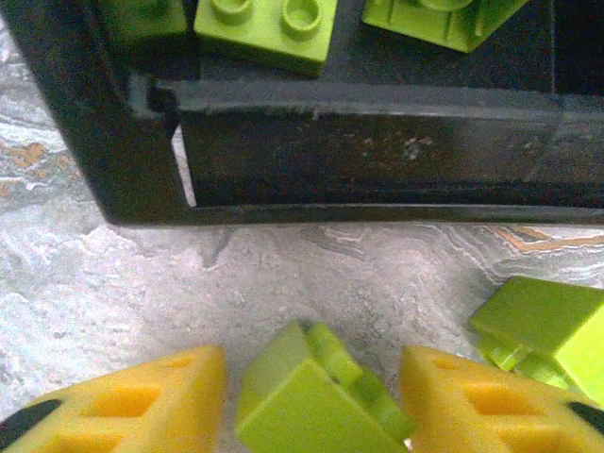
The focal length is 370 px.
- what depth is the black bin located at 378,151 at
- 61 millimetres.
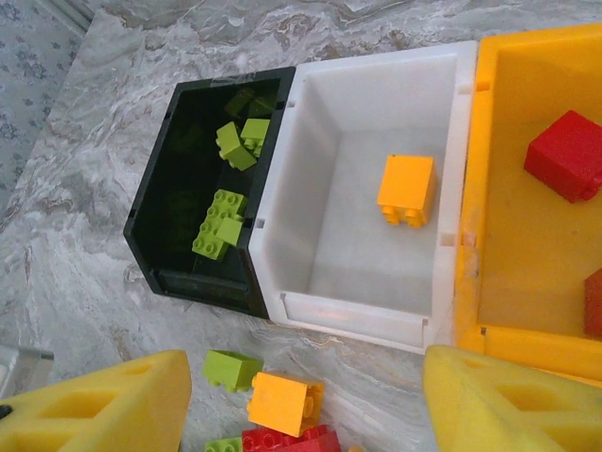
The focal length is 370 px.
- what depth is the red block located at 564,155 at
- 212 millimetres.
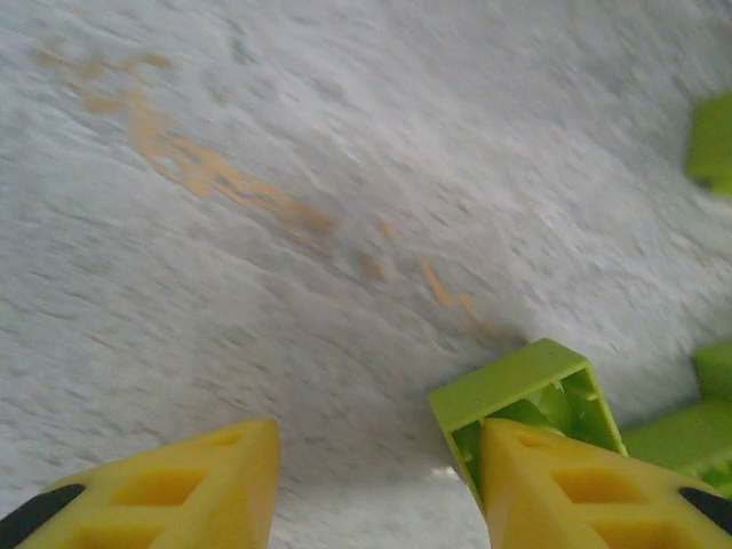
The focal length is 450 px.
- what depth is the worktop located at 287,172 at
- 101 millimetres.
